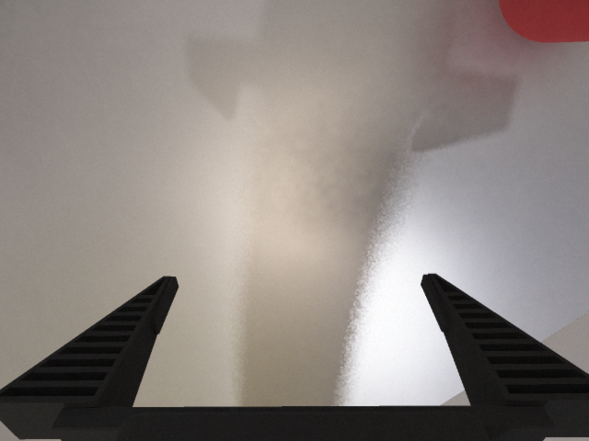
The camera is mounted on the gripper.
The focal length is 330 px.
Query: does the surface at (x=180, y=237) exceed 40 cm in distance from the camera
Yes or no?
Result: No
Query: Estimate the camera's range to the surface at (x=167, y=130).
Result: Around 22.5 cm
Query: Camera distance of the surface at (x=160, y=62)?
Result: Around 21.0 cm
Query: Estimate the distance between the camera and the surface at (x=413, y=108).
Result: Around 18.6 cm
Query: Find the depth of the surface at (x=205, y=1).
Result: Around 19.2 cm
Query: So how far away from us is the surface at (x=326, y=5) in this picture?
Result: Around 17.9 cm
